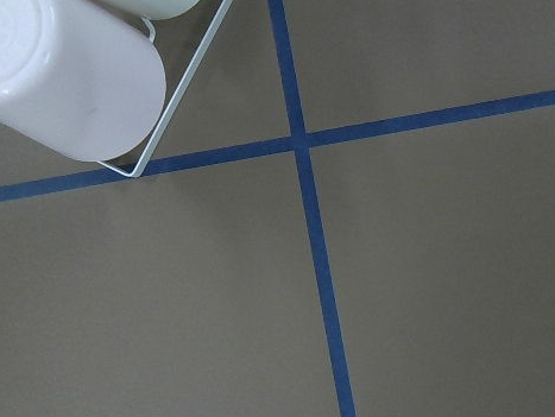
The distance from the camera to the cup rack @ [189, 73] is 373 mm.
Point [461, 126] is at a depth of 363 mm.
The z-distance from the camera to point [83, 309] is 378 mm.
